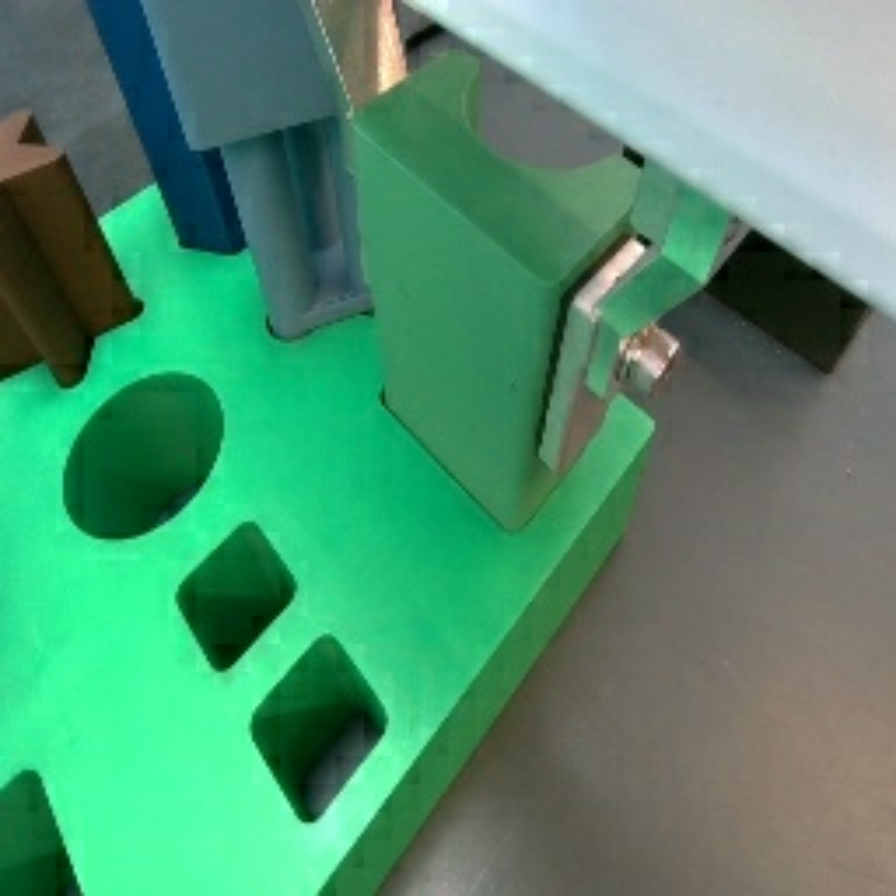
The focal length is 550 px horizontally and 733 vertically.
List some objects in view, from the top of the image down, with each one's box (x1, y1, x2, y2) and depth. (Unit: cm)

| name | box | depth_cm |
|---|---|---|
| blue plastic block | [88, 0, 245, 252] | 21.0 |
| green plastic block | [354, 52, 640, 528] | 11.6 |
| brown plastic block | [0, 112, 140, 385] | 19.2 |
| gray plastic block | [224, 119, 371, 340] | 17.3 |
| green board with holes | [0, 189, 651, 896] | 19.2 |

